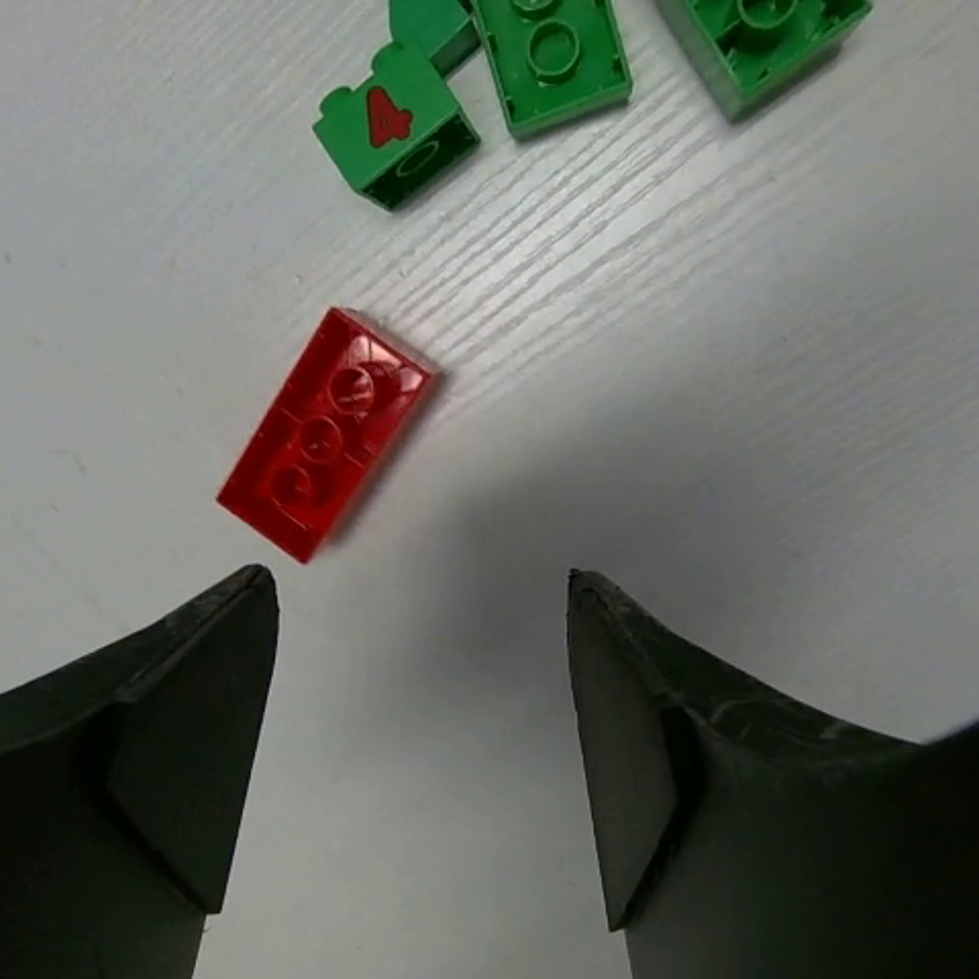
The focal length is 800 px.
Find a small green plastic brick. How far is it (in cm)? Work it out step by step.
Location: (555, 52)
Edges: (491, 71), (619, 33)
Span in pixels = √((619 - 491)² + (71 - 33)²) = 134 px
True span ≈ 3.2 cm
Depth = focal length × true span / span in pixels = 800 × 3.2 / 134 = 19.1 cm
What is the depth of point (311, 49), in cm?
21.6
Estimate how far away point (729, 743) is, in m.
0.069
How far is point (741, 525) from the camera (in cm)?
22.0
